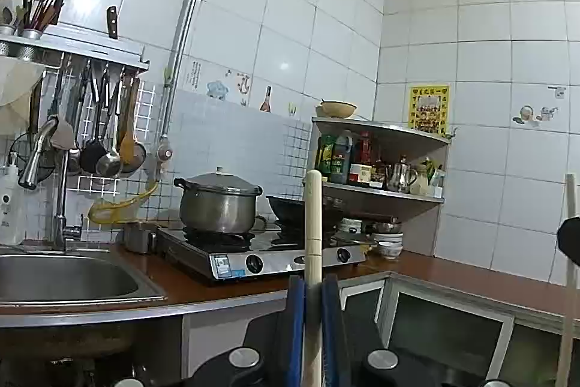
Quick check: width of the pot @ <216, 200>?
roughly 23.0 cm
